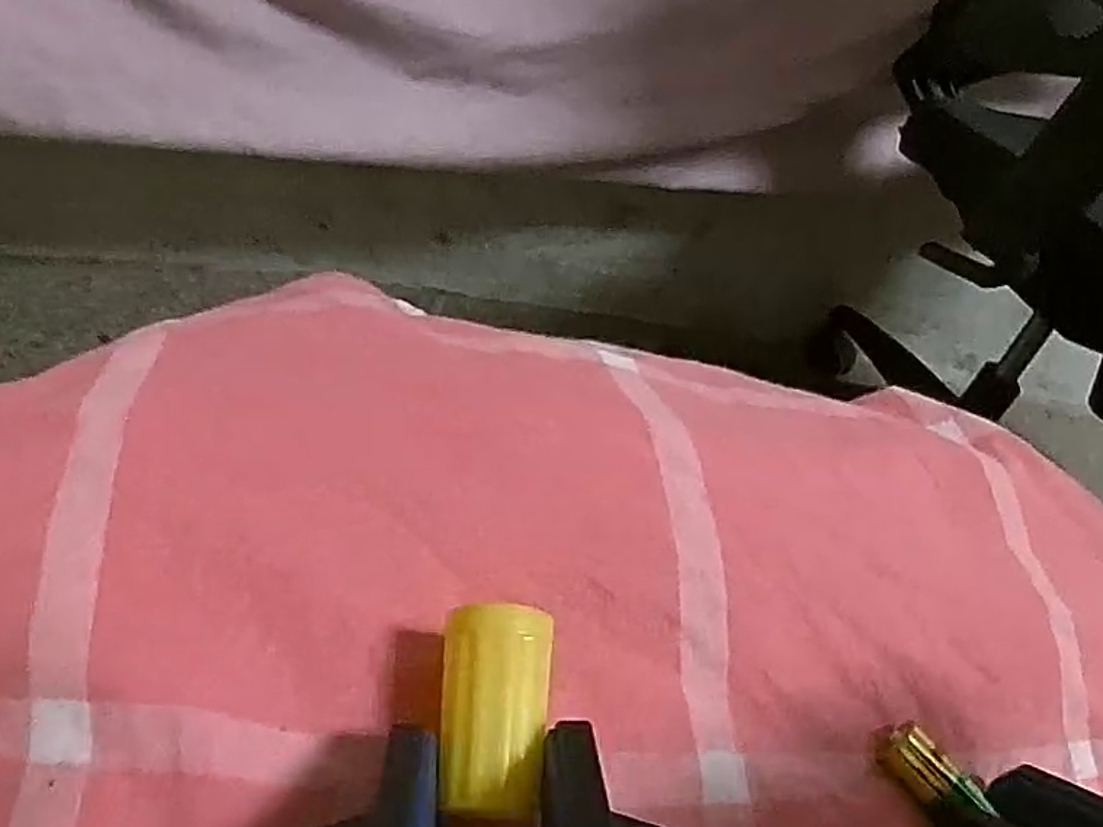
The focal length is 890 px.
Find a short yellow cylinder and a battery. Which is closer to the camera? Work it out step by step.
Short yellow cylinder: at (494, 709), depth ≈ 12.1 cm
Battery: at (916, 757), depth ≈ 15.0 cm
Comparison: 12.1 < 15.0
Closer: short yellow cylinder
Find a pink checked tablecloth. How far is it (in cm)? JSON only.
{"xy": [185, 590], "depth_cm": 13.1}
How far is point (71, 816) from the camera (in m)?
0.107
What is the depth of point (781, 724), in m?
0.148
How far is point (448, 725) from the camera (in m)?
0.123
